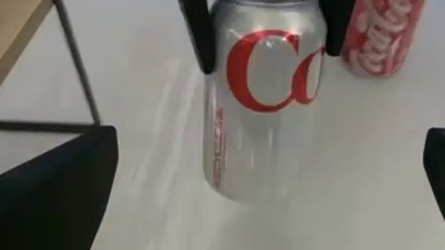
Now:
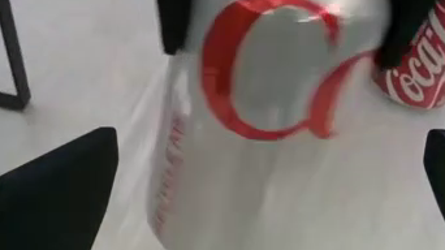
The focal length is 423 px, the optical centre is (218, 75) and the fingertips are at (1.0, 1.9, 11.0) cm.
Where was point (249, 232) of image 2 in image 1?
[277, 173]
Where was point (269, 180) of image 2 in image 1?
[280, 135]
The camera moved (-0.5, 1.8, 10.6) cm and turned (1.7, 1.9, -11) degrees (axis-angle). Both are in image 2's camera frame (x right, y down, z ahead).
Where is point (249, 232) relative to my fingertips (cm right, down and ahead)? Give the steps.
In image 1: (277, 173)
Lens distortion: small
Corrected for the turn = (277, 173) rotated by (-1.7, -1.9, 11) degrees = (242, 194)
Shift in y = 194 - 232 = -38 px
Pixels from centre = 194 - 75 = 119 px
Depth = (focal length * move down - pixels from centre * move ahead) / shift = (423 * 1.8 - 119 * 10.6) / (-38) = (761.4 - 1261.4) / (-38) = -500 / (-38) = 13.2 cm
Right of the camera = (x - centre x) * depth / focal length = (249 - 218) * 13.2 / 423 = 1.0 cm
Down from the camera = (y - centre y) * depth / focal length = (232 - 75) * 13.2 / 423 = 4.9 cm
Offset = (right, down, depth) - fingertips = (1.0, 4.9, 13.2) - (1.0, 1.9, 11.0) = (0.0, 3.0, 2.2) cm
Between the fingers? no
